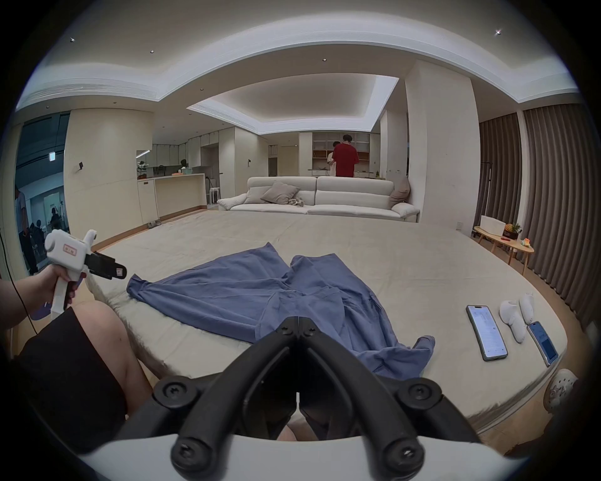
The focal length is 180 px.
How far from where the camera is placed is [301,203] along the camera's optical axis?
2.322 m

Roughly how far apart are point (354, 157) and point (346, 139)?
45.0 centimetres

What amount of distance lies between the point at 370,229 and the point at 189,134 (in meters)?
5.974

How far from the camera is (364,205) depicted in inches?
91.61

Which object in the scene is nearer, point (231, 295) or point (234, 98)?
point (231, 295)

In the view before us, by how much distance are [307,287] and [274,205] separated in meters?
2.105

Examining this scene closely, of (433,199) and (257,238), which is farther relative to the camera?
(433,199)

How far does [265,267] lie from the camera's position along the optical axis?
1.604 feet

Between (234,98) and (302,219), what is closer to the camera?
(302,219)

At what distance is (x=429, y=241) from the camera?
70.7cm

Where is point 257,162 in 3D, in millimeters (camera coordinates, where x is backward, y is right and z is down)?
(-5942, -1558, -2833)

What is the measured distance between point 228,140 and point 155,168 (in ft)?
9.230

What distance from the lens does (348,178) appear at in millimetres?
2467

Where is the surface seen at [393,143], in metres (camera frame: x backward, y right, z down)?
(-3.060, 1.971, -2.060)

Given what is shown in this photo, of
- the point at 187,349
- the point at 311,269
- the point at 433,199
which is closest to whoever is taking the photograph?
the point at 187,349

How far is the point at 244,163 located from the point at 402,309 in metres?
5.822

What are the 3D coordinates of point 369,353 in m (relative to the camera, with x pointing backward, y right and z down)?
(-0.212, 0.100, 0.163)

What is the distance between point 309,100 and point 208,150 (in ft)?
12.199

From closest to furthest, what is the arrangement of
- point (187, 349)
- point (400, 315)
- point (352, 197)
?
1. point (187, 349)
2. point (400, 315)
3. point (352, 197)

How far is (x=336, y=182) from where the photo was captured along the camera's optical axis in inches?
97.95

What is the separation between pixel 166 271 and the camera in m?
0.447

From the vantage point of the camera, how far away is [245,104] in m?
3.316

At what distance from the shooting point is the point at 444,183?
148.5 cm
